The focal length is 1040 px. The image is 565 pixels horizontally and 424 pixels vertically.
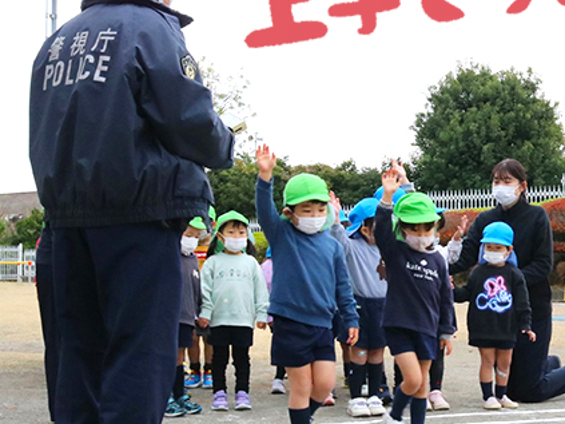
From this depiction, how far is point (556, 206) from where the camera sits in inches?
1012

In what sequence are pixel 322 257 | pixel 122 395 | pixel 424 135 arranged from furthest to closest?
pixel 424 135 → pixel 322 257 → pixel 122 395

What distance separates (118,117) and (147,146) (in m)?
0.16

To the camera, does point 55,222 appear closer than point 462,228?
Yes

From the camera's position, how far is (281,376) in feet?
31.1

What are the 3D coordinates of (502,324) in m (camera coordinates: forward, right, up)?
(7.83, 1.68, -0.86)

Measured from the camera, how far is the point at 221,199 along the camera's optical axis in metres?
43.7

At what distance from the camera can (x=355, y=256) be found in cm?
854

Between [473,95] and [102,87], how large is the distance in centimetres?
4370

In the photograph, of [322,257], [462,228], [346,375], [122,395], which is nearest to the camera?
[122,395]

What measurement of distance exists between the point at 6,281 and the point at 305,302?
4037 centimetres

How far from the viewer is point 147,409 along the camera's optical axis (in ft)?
12.8

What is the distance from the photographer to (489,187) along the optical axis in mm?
41605

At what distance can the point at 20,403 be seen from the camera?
8326 mm

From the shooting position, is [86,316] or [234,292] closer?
[86,316]

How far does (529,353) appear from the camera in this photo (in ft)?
26.6

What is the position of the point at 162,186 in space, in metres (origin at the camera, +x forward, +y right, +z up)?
(3.93, -0.45, 0.10)

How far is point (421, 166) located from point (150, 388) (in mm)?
43032

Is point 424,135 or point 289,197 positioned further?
point 424,135

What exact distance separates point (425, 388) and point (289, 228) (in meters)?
1.23

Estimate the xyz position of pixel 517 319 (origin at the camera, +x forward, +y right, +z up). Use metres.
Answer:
(7.86, 1.80, -0.82)

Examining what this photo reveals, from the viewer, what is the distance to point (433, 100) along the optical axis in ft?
157

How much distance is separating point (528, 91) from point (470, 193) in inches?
568
